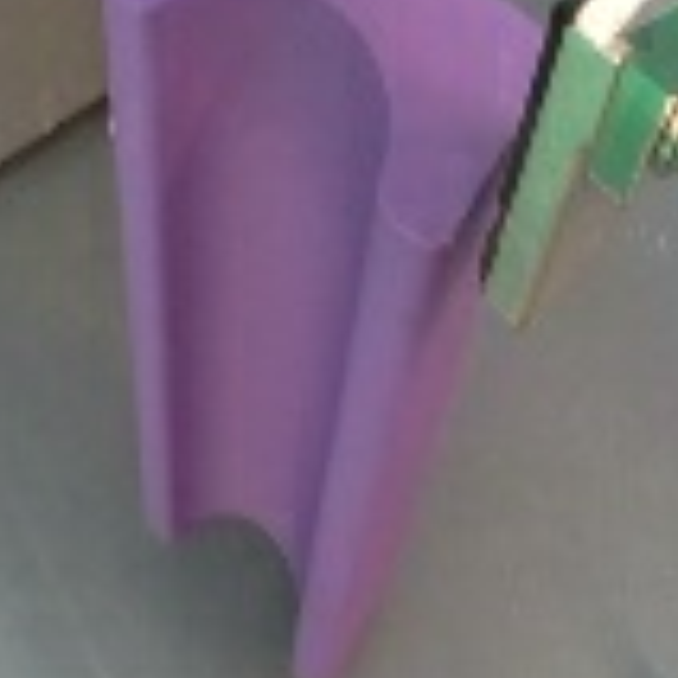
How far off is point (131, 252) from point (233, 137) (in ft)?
0.094

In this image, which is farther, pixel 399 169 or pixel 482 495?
pixel 482 495

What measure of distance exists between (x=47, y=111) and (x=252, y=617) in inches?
5.18

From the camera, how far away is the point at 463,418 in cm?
29.3

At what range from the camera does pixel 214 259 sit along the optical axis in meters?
0.190

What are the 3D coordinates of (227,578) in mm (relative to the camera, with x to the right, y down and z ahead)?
(-30, 47, 265)

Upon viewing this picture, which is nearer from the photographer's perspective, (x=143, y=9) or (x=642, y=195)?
(x=143, y=9)

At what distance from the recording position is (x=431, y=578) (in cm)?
27.3

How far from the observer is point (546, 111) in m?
0.118

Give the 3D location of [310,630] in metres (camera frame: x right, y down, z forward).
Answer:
(-0.007, 0.048, 0.229)

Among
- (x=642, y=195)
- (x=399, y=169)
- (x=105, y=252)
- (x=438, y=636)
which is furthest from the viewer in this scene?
(x=642, y=195)

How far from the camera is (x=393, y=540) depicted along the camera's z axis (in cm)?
22.0

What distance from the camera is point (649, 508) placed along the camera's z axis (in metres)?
0.289

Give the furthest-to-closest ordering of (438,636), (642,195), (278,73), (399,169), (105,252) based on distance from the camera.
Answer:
1. (642,195)
2. (105,252)
3. (438,636)
4. (278,73)
5. (399,169)

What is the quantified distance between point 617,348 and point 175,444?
0.143 m

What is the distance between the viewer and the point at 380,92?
14.2 centimetres

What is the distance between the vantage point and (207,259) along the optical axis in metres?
0.190

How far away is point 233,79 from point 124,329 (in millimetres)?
141

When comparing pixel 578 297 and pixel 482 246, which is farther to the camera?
pixel 578 297

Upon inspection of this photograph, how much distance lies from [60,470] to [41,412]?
14mm

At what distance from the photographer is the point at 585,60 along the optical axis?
0.111 meters

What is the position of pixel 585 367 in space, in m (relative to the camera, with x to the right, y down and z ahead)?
(0.071, 0.006, 0.303)

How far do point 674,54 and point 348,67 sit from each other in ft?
0.174
